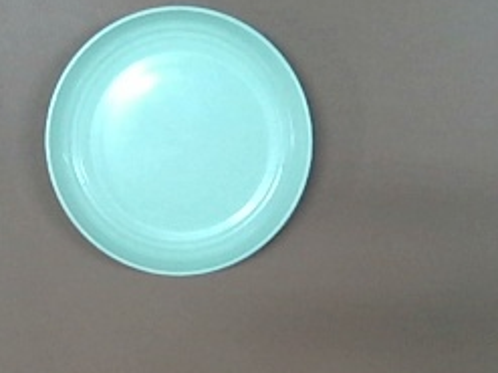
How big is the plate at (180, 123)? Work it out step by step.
Physical size ≈ 20.0 cm
Edges: (178, 7), (178, 275)
Size in the image = 275 − 7 = 268 px
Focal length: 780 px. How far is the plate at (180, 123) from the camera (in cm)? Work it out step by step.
Depth = focal length × physical size ÷ size in the image = 780 × 20.0 ÷ 268 = 58.2 cm
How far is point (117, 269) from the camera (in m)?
0.63
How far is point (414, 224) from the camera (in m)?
0.62
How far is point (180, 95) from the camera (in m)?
0.59
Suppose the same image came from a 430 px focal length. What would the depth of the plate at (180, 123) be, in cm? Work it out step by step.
Depth = focal length × physical size ÷ size in the image = 430 × 20.0 ÷ 268 = 32.1 cm
